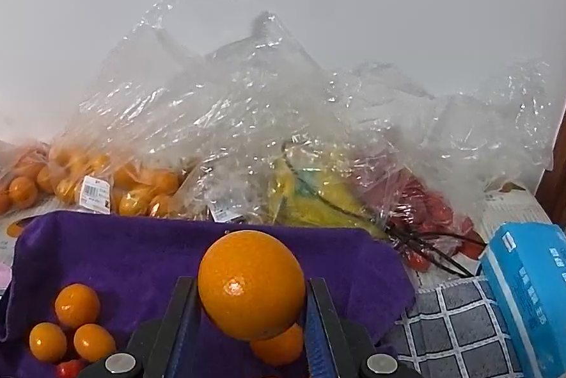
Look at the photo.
What gripper opening do I need for the orange at <249, 274>, in mm? Roughly is fine.
=> 30 mm
Distance from the orange at <249, 274> to the blue tissue pack at <558, 323>, in mm? Roughly is fine.
=> 284 mm
